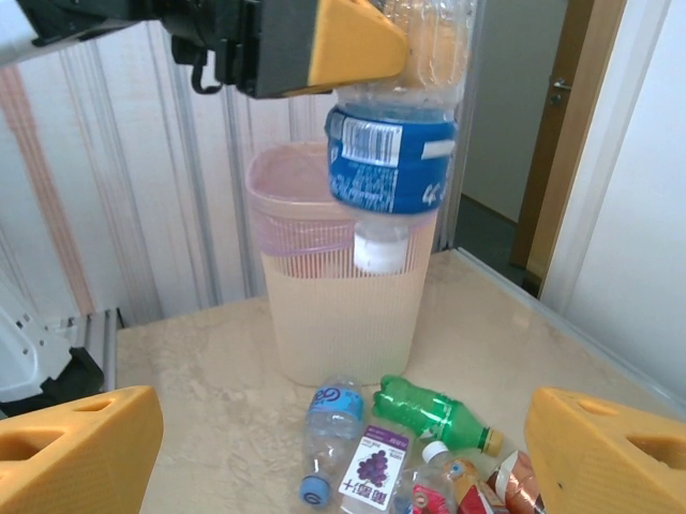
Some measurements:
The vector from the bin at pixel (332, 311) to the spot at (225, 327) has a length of 12 in.
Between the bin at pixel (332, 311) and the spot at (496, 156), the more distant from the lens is the spot at (496, 156).
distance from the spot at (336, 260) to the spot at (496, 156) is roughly 110 in
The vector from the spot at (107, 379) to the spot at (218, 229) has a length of 12 in.
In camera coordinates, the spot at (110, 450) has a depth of 3 in.
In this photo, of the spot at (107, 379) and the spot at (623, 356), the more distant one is the spot at (623, 356).
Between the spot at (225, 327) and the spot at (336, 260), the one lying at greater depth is the spot at (225, 327).
